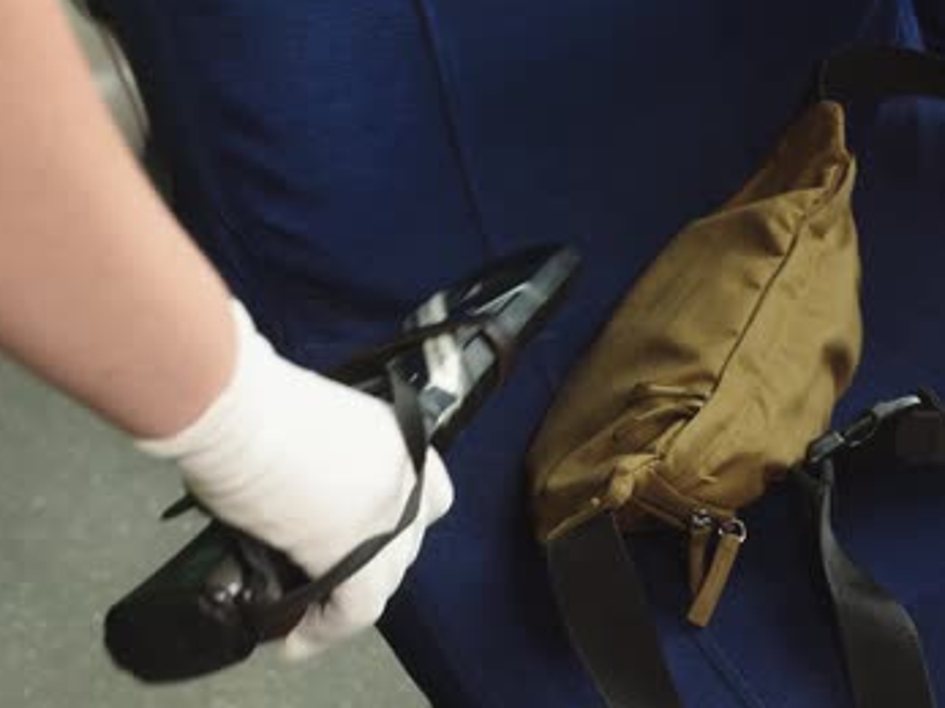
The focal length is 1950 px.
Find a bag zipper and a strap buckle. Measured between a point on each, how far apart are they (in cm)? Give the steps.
Bag zipper: pixel (714, 565), depth ~ 90.4 cm
Strap buckle: pixel (861, 428), depth ~ 93.8 cm
Offset in the image plane ~ 9.5 cm
Depth offset = 93.8 - 90.4 = 3.4 cm
Straight-line distance = sqrt(offset in the image plane**2 + depth offset**2) = sqrt(9.5**2 + 3.4**2) = 10.1 cm
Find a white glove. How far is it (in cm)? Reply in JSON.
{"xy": [309, 480], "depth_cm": 75.2}
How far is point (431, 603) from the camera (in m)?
0.908
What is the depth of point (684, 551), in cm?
93.8
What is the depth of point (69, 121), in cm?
65.3
